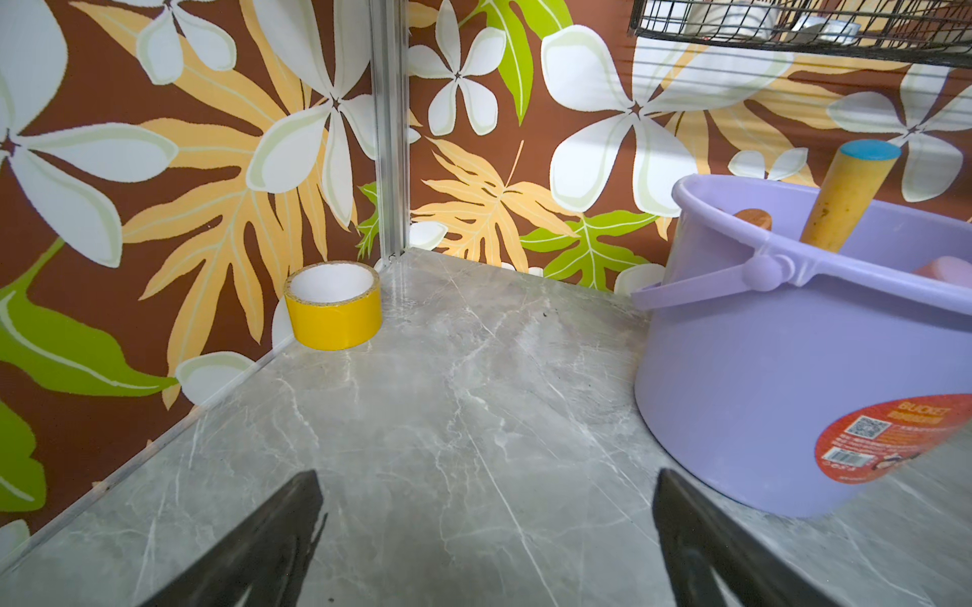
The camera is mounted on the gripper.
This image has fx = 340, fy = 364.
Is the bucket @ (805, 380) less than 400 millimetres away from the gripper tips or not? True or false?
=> True.
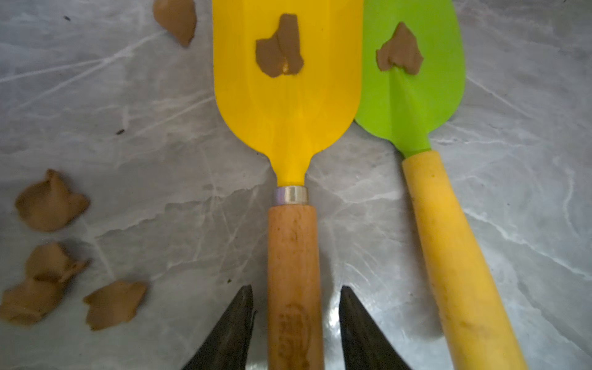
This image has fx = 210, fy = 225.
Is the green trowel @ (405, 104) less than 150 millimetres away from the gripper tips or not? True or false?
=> True.
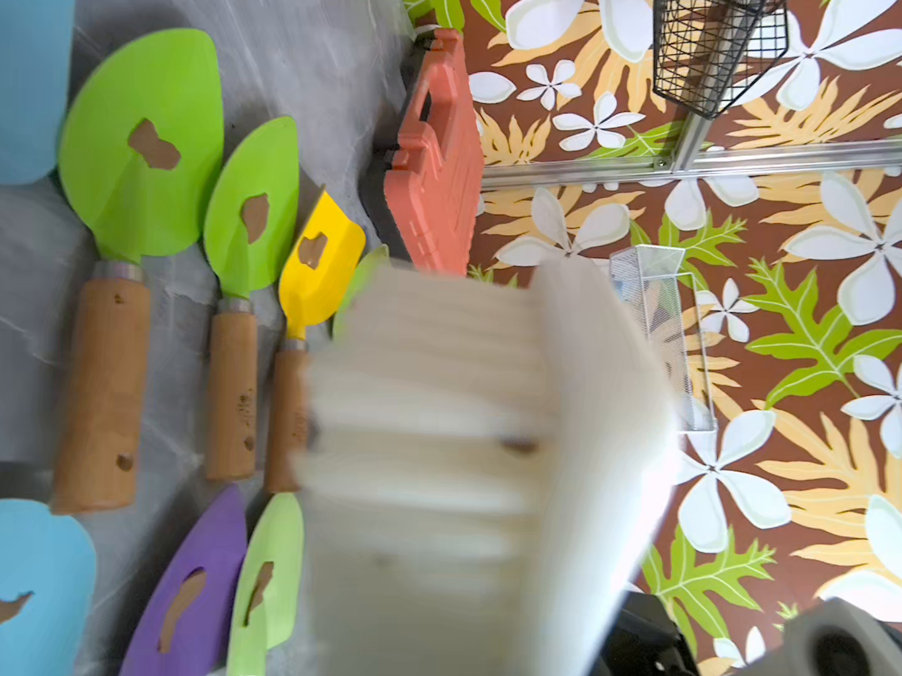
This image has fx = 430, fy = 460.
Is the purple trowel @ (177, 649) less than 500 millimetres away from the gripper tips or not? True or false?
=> True.
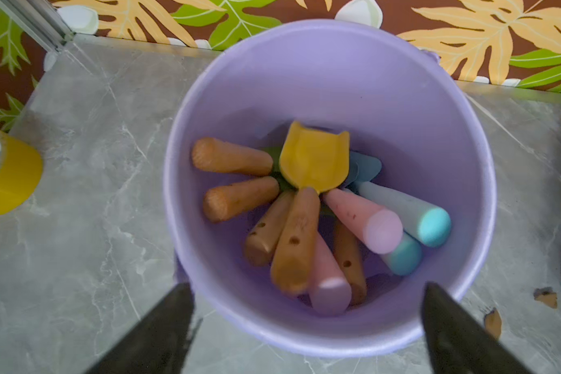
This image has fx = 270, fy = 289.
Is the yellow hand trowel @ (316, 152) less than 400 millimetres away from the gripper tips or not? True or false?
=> True.
